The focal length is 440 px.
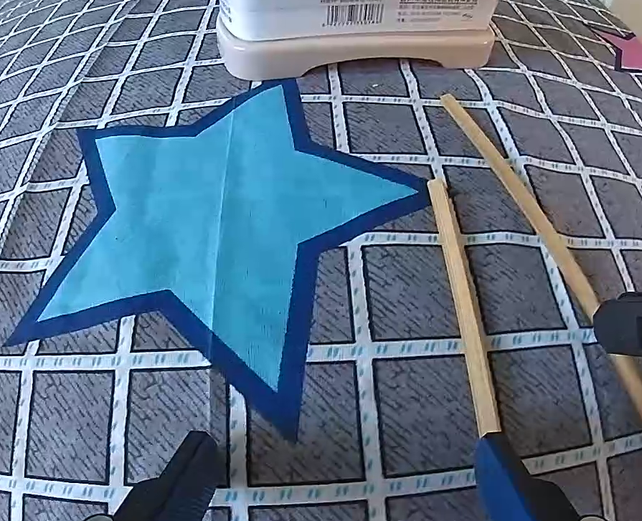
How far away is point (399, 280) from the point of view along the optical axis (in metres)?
0.149

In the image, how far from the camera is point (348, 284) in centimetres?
14.8

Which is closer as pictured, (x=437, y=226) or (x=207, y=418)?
(x=207, y=418)

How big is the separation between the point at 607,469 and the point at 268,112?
20.0cm

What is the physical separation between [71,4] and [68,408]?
36.2 cm

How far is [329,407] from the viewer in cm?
12.5

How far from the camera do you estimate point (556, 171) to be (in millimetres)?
184

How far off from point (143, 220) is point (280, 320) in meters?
0.070

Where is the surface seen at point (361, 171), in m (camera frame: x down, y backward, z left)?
(-0.036, -0.177, -0.016)

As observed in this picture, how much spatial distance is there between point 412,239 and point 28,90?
251mm

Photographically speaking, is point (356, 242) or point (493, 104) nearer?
point (356, 242)

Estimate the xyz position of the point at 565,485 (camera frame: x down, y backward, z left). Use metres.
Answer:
(0.068, -0.110, -0.077)

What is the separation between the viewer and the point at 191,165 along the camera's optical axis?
17.8cm

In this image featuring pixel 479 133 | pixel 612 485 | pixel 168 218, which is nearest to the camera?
pixel 612 485

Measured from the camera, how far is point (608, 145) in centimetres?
20.3

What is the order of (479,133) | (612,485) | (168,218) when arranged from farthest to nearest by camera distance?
(479,133), (168,218), (612,485)

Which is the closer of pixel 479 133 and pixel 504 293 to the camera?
pixel 504 293

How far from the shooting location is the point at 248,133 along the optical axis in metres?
0.189

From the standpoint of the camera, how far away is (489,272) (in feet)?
0.496

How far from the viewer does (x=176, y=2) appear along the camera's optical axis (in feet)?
0.912

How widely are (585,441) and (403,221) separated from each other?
0.103 metres

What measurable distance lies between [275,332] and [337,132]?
0.098 metres

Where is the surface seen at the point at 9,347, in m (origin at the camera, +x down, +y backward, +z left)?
(0.027, -0.132, 0.115)
